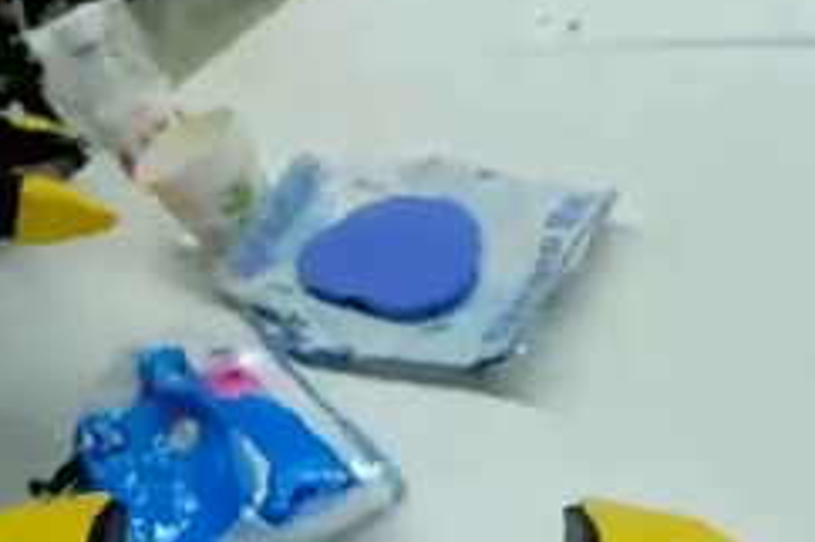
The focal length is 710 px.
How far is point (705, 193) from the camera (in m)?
0.295
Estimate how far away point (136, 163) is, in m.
0.448
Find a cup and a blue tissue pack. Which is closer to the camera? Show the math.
Cup: at (200, 170), depth ≈ 39.9 cm
Blue tissue pack: at (537, 223), depth ≈ 31.4 cm
Comparison: 31.4 < 39.9
Closer to the camera: blue tissue pack
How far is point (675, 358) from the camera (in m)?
0.236
